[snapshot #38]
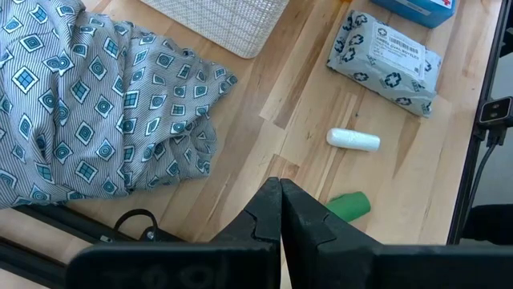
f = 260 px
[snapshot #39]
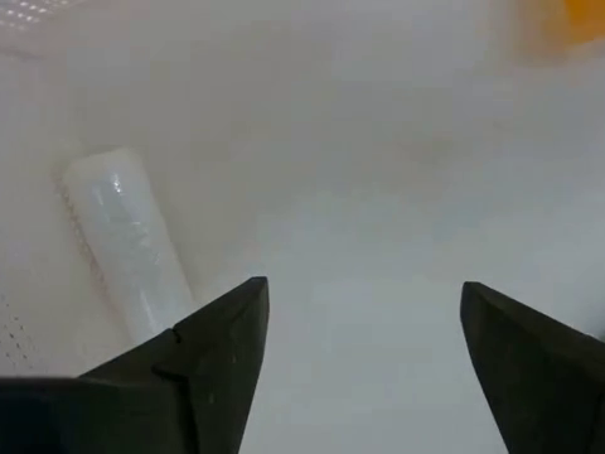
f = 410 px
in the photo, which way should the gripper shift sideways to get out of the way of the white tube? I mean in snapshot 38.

left

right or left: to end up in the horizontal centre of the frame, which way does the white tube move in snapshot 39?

right

